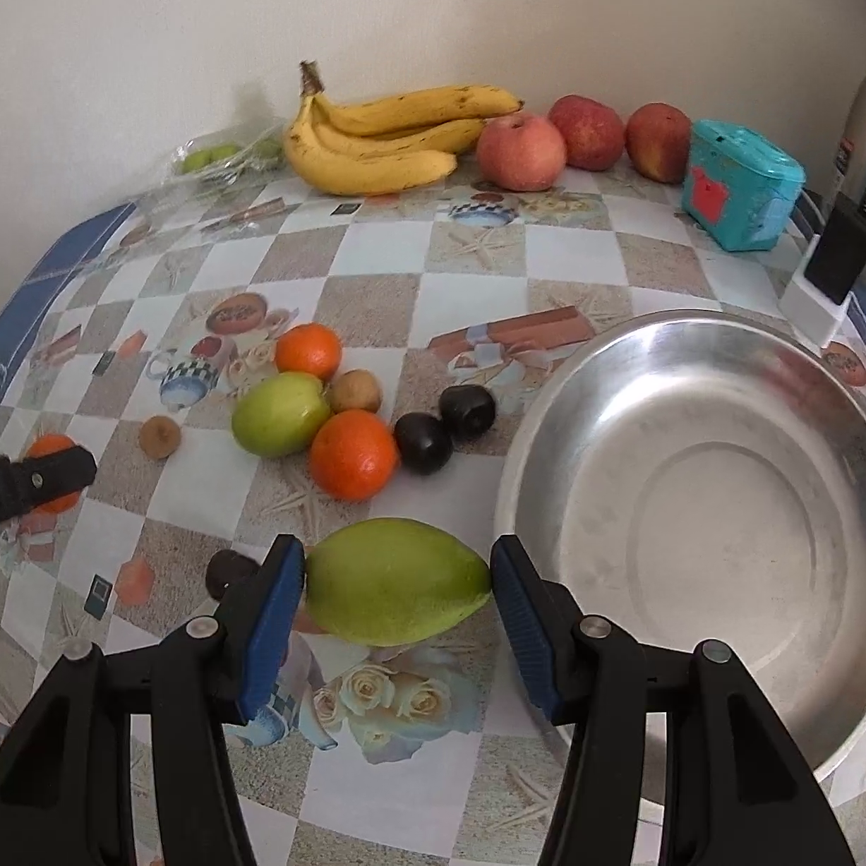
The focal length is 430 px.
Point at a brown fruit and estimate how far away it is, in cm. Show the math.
Pixel: (358, 389)
Endpoints: (327, 391), (381, 391)
Span in pixels = 381 - 327 = 54 px
Real span ≈ 2.6 cm
Distance from the camera = focal length × real span / span in pixels = 430 × 2.6 / 54 = 20.7 cm
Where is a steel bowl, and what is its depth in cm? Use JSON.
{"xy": [695, 476], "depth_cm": 16.8}
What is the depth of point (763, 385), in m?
0.17
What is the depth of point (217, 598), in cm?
17.0
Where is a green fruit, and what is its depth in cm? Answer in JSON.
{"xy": [381, 581], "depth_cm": 10.8}
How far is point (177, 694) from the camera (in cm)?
5.5
